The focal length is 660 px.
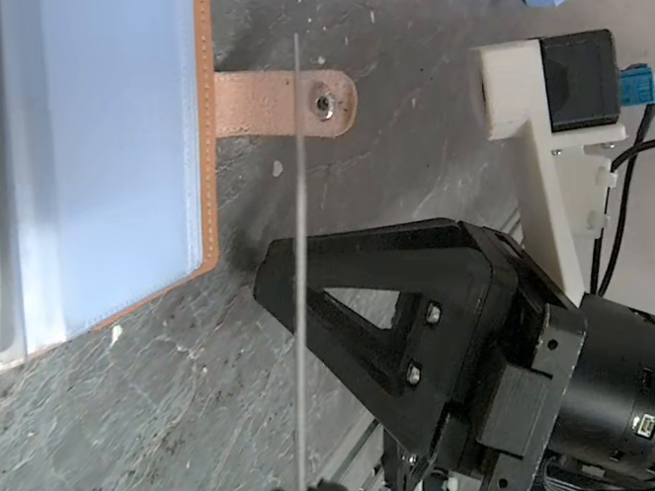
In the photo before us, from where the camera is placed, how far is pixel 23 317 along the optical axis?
165 mm

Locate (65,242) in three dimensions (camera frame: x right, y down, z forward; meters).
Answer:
(-0.068, -0.002, 0.172)

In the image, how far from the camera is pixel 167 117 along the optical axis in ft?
0.650

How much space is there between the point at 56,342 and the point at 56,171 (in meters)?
0.042

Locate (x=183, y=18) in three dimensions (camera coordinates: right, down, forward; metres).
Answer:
(-0.045, -0.067, 0.199)

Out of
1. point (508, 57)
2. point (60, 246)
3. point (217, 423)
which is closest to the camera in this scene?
point (60, 246)

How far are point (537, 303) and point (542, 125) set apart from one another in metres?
0.056

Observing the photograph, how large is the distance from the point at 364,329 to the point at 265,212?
0.197ft

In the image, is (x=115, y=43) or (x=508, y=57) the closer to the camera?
(x=115, y=43)

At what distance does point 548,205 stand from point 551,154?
0.053 feet

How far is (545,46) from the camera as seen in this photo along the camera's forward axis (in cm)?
22.1

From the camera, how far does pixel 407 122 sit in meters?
0.398

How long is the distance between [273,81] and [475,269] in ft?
0.300

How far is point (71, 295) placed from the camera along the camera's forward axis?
0.177 m

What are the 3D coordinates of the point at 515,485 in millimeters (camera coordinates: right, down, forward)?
(59, 69, 223)

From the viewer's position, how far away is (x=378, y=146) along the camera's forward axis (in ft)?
1.195

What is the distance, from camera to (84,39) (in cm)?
16.5

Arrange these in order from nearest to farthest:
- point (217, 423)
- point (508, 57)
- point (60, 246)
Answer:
point (60, 246)
point (508, 57)
point (217, 423)

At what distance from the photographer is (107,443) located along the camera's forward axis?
8.34 inches

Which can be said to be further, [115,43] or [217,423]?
[217,423]

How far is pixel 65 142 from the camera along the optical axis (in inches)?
6.54

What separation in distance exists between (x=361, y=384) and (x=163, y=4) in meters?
0.138
